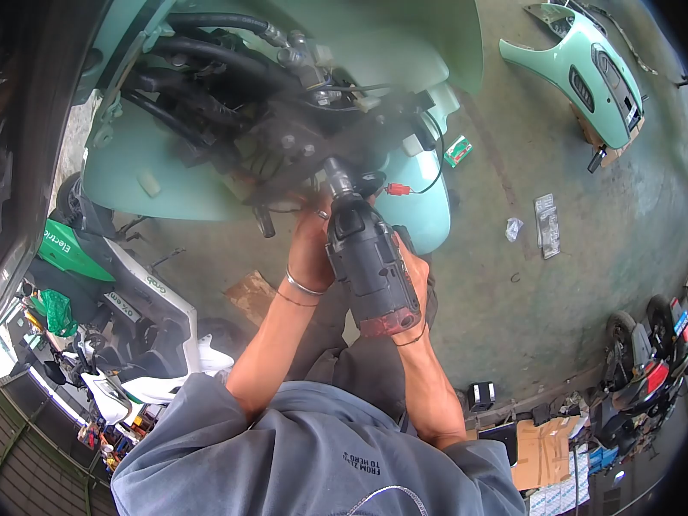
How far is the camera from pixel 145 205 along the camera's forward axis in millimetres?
251

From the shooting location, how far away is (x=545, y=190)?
0.96 metres

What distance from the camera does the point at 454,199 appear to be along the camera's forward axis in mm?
1042

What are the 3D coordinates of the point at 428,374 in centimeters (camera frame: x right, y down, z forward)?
(11.2, 15.0, 30.9)

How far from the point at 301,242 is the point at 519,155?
43.48 inches

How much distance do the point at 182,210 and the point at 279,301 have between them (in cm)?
17.7

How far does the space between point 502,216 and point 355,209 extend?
3.685 feet

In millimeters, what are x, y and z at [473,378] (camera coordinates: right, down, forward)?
(1026, 927, 1731)

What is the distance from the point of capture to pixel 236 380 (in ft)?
1.11

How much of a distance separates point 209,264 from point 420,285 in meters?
1.53

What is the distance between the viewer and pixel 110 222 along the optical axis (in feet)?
3.53

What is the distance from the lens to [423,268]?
27.8cm

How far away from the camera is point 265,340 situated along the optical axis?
33.5cm

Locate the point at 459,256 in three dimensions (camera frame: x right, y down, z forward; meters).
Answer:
(0.566, -0.006, 1.215)

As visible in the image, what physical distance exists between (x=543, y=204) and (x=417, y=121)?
1201mm

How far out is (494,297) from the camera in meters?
1.30

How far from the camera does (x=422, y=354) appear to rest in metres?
0.30

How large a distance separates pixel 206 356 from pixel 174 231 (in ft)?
2.61
